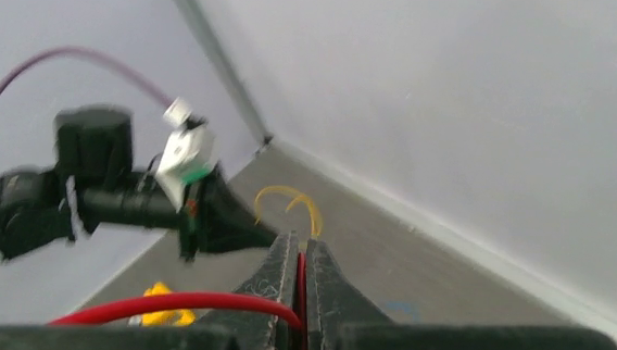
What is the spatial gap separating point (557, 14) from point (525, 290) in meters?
0.36

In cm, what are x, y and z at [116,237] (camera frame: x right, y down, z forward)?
(-38.5, 12.6, 93.9)

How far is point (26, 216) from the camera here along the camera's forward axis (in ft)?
1.41

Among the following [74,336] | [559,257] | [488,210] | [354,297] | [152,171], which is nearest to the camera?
[74,336]

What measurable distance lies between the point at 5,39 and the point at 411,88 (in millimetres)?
614

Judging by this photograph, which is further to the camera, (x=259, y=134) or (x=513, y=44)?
(x=259, y=134)

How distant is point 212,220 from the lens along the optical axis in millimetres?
483

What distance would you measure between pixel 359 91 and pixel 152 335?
2.009ft

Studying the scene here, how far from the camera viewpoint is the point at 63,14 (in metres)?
0.75

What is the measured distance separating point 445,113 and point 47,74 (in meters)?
0.63

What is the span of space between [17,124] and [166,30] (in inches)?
11.58

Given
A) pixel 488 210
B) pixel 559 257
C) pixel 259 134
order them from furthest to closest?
pixel 259 134 > pixel 488 210 > pixel 559 257

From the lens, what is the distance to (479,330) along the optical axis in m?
0.03

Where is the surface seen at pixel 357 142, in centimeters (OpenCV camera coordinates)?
(7.7, -5.0, 73.7)

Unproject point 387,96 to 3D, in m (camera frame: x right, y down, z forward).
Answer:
(0.097, -0.097, 0.584)

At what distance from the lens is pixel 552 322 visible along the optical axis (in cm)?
53.4

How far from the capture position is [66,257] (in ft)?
2.92

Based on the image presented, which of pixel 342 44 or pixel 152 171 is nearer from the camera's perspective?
pixel 152 171

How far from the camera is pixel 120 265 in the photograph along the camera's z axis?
960 mm

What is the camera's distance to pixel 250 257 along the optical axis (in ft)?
2.59

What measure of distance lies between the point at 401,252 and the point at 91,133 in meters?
0.44

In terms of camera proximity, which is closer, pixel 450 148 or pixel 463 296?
pixel 450 148

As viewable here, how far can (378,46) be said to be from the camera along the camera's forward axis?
53.1cm
